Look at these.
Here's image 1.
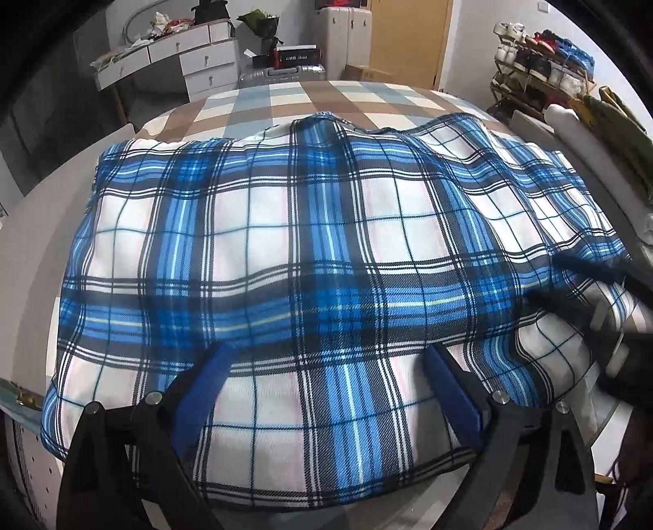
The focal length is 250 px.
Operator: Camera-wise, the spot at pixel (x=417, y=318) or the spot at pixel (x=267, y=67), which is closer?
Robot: It's the spot at pixel (x=417, y=318).
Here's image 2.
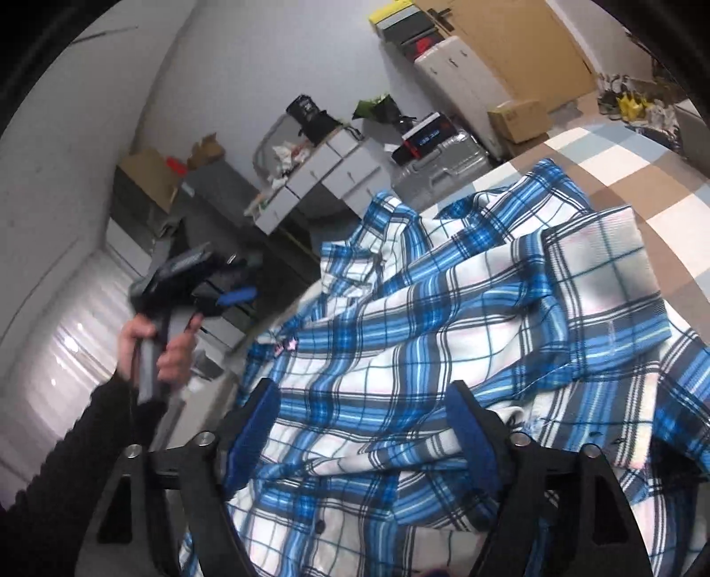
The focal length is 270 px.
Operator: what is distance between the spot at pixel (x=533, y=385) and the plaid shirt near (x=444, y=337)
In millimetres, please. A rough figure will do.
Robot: 72 mm or so.
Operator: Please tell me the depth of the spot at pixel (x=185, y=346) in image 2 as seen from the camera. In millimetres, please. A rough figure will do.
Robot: That's 250 mm.
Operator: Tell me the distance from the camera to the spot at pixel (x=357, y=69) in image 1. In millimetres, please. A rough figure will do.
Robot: It's 987 mm away.
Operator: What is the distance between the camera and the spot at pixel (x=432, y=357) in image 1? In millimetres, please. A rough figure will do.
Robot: The depth is 105 mm.
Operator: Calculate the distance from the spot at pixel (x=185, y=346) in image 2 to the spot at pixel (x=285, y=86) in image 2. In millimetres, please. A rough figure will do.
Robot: Just about 1864 mm.
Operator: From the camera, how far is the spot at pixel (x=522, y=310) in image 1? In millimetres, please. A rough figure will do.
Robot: Roughly 118 mm.
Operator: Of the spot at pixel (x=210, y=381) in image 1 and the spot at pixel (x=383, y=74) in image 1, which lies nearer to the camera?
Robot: The spot at pixel (x=210, y=381) in image 1 is nearer.
